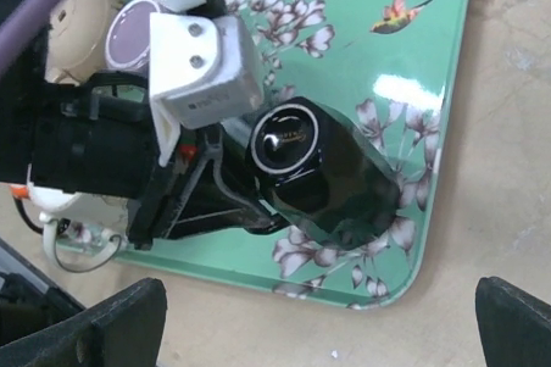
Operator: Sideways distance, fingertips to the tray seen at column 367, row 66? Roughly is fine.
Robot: Right by 37 mm
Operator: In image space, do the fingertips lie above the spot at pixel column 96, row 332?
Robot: Yes
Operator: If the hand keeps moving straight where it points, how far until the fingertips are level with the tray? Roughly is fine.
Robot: Approximately 308 mm
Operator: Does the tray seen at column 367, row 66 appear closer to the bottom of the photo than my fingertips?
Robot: No
